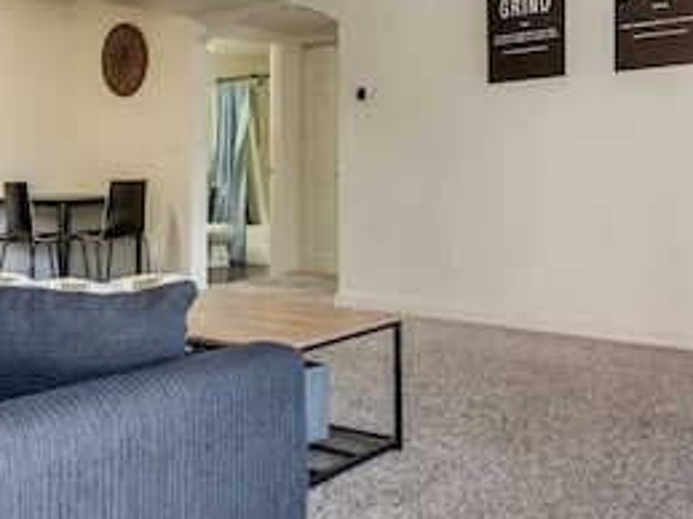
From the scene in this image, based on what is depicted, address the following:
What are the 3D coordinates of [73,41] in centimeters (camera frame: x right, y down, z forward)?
(-240, -200, 797)

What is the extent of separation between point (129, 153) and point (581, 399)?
532 centimetres

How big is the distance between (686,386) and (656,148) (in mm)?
1374

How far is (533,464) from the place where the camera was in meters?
2.60

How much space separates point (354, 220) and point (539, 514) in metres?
3.69

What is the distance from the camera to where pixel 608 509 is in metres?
2.22

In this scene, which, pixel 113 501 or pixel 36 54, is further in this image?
pixel 36 54

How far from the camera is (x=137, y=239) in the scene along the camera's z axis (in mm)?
7427

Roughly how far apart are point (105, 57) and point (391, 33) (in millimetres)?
3295

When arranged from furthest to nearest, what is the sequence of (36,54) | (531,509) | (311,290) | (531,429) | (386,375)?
(36,54)
(311,290)
(386,375)
(531,429)
(531,509)

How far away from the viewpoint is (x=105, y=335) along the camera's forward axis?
150 centimetres

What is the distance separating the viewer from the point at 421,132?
17.3 feet

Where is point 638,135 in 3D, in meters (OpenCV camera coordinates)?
(1.56, -0.66, 4.18)

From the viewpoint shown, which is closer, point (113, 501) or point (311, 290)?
point (113, 501)

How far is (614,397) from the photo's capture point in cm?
327

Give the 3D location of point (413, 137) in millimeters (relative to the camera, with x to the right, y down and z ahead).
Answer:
(449, -794, 5333)

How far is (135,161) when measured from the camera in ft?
24.6

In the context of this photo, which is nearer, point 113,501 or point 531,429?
point 113,501

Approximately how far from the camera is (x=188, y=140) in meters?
6.99

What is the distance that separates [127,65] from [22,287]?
6279 millimetres

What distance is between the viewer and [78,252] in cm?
779

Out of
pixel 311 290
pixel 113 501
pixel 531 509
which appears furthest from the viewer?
pixel 311 290

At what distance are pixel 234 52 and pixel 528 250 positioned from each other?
523 centimetres
